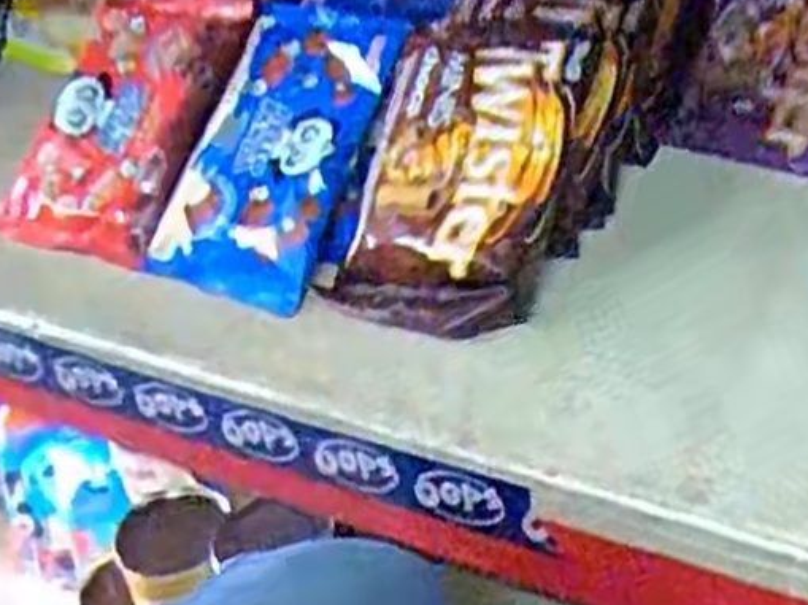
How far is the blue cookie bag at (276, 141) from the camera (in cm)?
55.4
